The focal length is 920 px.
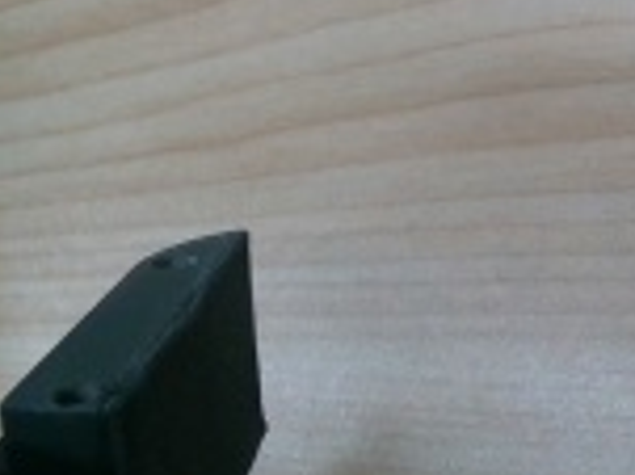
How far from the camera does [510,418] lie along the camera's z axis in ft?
0.365

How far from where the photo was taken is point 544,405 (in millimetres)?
110

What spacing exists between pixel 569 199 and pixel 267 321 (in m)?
0.045

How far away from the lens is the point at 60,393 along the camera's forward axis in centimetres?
7.1

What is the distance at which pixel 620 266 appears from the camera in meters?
0.116

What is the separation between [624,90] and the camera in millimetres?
129

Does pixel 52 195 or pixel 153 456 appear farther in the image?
pixel 52 195

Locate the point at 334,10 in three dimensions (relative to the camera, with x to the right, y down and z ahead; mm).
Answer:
(3, -38, 156)

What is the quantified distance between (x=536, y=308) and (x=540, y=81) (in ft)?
0.123

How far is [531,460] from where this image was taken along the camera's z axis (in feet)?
0.354

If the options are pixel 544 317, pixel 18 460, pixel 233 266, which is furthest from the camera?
pixel 544 317

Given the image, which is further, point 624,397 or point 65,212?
point 65,212

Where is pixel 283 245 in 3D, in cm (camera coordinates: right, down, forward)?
(-0.4, 0.1, 13.6)

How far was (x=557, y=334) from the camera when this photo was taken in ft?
0.375

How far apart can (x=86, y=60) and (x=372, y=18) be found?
0.052 metres

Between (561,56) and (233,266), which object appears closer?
(233,266)

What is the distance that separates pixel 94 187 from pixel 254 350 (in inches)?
2.59

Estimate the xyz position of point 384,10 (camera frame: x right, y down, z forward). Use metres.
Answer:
(0.012, -0.038, 0.152)

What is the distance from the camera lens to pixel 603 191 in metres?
0.122

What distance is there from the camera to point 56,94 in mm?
167

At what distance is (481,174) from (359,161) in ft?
0.063

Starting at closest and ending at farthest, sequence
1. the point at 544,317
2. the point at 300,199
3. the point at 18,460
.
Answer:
the point at 18,460, the point at 544,317, the point at 300,199

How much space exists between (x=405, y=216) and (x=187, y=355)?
5.7 cm
